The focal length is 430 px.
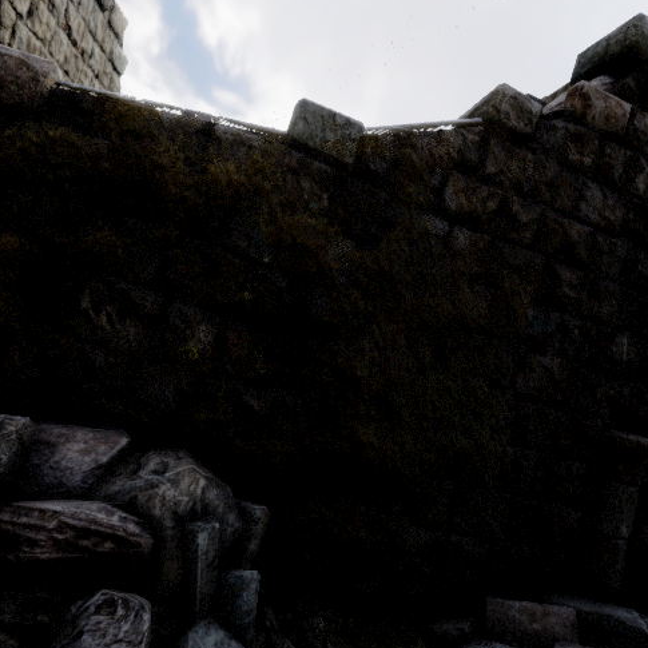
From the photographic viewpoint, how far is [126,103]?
291 cm

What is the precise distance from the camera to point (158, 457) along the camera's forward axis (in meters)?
2.88

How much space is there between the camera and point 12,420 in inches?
96.2

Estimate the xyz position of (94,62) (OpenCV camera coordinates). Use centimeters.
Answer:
(-360, -419, 682)

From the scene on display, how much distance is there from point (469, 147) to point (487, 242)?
0.81 m

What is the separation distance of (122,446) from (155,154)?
1921 mm

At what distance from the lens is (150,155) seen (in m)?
2.95

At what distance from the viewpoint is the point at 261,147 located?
3147 millimetres

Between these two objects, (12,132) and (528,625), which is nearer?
(12,132)

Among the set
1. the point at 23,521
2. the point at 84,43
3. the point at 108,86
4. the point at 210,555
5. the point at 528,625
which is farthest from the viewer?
the point at 108,86

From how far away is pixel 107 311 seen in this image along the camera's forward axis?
3.06 metres

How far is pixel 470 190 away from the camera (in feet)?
11.2

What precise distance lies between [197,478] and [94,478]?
56 centimetres

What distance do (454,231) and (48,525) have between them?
3.16 m

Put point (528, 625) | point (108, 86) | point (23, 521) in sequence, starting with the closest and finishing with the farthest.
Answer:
point (23, 521) → point (528, 625) → point (108, 86)

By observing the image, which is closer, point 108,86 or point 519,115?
point 519,115

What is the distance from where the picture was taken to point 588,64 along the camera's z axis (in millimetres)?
4003

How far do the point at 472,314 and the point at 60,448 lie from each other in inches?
118

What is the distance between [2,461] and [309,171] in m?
2.51

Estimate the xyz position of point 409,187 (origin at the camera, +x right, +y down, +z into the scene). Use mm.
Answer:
(706, -1117, 3333)

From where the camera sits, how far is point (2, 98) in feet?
9.05

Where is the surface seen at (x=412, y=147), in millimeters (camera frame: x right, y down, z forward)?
(732, -1453, 3333)
